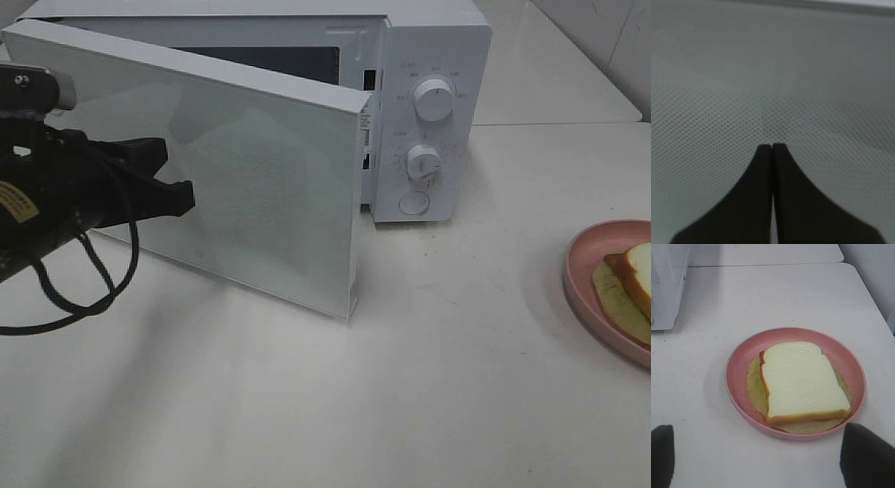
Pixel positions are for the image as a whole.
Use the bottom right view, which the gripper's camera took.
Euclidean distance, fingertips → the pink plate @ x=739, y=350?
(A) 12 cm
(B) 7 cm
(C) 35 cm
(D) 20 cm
C
